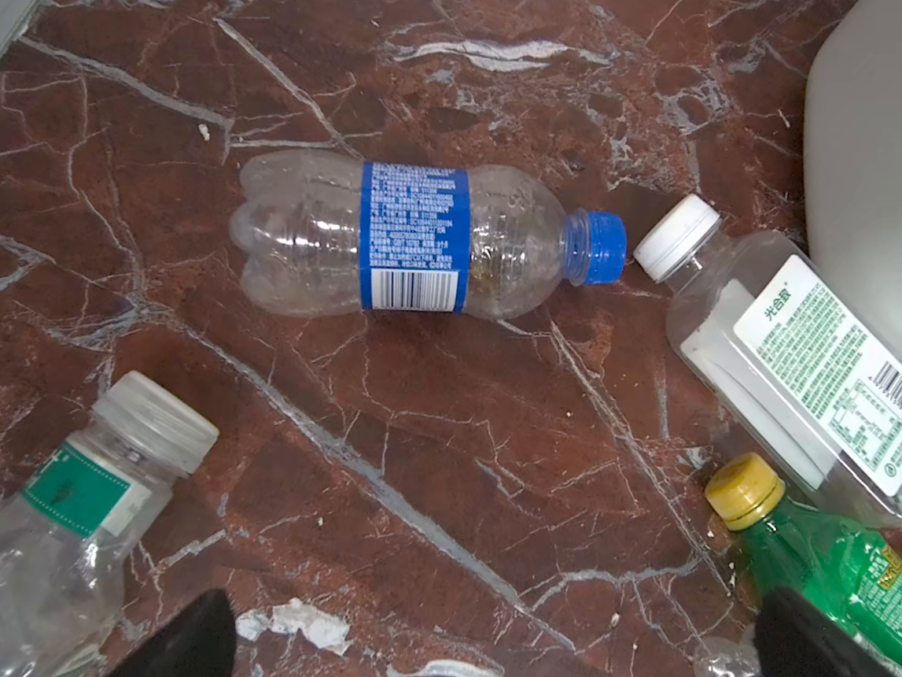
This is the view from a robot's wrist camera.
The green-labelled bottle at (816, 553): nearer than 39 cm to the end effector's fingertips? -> yes
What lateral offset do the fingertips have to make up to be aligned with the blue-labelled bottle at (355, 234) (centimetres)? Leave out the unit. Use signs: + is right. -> -5.0
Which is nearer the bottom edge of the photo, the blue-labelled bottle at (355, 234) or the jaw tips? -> the jaw tips
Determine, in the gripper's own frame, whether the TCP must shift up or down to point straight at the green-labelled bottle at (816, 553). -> down
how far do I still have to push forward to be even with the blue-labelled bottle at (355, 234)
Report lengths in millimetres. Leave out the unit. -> 127
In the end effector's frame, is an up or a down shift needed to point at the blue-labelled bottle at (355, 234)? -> up
